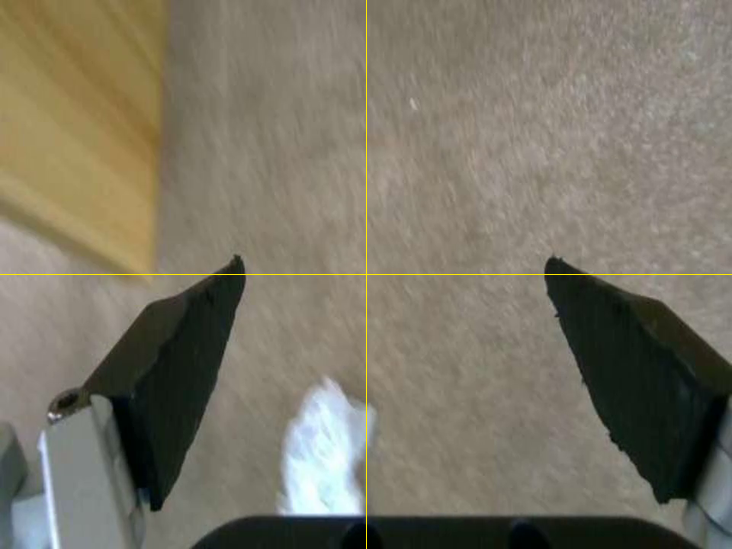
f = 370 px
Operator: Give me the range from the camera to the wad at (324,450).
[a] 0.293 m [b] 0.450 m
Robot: a
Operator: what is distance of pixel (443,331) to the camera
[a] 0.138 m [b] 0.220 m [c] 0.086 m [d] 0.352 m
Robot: d
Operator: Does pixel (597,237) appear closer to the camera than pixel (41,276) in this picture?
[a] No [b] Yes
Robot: b
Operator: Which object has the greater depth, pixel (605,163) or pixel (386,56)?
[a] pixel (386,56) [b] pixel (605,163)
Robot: a
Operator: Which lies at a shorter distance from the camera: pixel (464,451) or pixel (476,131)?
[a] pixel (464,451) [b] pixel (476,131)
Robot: a
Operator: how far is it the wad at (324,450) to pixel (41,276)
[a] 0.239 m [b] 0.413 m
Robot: b
